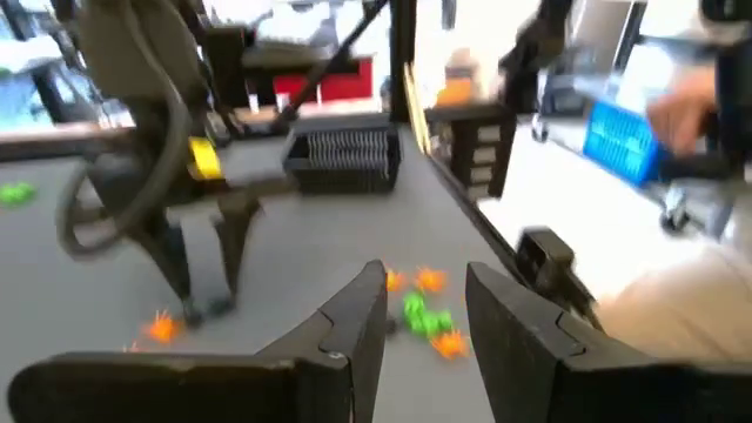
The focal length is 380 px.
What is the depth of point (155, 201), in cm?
26.4
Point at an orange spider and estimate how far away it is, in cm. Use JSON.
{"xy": [448, 342], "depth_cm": 30.0}
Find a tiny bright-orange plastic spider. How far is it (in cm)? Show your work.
Position in the image: (431, 277)
Opposite edges: (416, 277), (445, 283)
Span in the image = √((445 − 416)² + (283 − 277)²) = 30 px
Real span ≈ 2.8 cm
Distance = focal length × real span ÷ span in the image = 380 × 2.8 ÷ 30 = 35.5 cm
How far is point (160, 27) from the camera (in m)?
0.228
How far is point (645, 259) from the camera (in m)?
1.618
